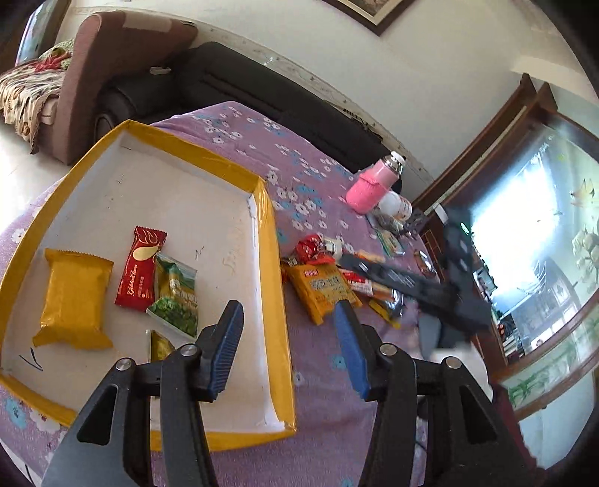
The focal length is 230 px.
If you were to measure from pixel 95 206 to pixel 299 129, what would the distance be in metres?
1.445

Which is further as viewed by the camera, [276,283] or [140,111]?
[140,111]

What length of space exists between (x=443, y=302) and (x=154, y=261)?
250 millimetres

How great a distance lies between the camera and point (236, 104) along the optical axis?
0.608 metres

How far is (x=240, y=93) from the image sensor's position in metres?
1.230

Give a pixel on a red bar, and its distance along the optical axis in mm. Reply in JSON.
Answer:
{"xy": [140, 270], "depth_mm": 168}

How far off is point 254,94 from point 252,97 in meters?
0.026

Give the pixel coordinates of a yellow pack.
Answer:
(73, 297)

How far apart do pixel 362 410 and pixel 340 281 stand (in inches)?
7.02

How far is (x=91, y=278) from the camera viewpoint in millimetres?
124

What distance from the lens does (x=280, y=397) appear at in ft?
0.519

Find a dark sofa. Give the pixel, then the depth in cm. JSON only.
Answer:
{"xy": [232, 86], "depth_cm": 120.0}

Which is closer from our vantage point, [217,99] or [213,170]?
[213,170]

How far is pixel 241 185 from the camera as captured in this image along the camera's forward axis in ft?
1.064

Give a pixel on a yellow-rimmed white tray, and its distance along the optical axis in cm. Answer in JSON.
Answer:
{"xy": [270, 239], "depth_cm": 26.0}

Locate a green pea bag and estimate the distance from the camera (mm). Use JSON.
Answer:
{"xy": [175, 295], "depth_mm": 156}

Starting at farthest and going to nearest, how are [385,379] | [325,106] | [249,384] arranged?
[325,106]
[249,384]
[385,379]

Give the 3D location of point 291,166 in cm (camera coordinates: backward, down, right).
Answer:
(-52.8, -18.8, 0.8)

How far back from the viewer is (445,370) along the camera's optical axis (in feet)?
0.192

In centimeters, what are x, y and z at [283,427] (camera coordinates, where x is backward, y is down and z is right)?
(-13.8, 14.0, -0.4)

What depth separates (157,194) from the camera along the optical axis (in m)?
0.236

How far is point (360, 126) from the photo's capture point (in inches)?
59.18
